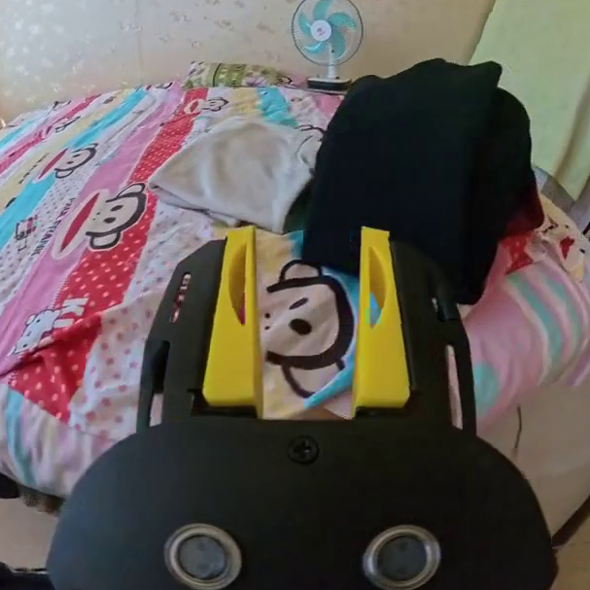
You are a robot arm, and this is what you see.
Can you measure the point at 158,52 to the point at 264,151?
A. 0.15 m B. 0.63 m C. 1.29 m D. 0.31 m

C.

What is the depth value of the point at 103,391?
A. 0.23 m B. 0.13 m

A.

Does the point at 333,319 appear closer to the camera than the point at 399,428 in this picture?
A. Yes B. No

B.

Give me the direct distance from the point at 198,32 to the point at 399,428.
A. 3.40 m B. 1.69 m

B.

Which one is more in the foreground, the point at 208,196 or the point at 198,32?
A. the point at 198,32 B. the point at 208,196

B.

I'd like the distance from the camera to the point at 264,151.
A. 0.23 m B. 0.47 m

B.

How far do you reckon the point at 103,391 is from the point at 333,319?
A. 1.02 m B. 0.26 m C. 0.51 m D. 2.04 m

B.

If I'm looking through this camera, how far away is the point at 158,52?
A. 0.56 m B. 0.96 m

B.

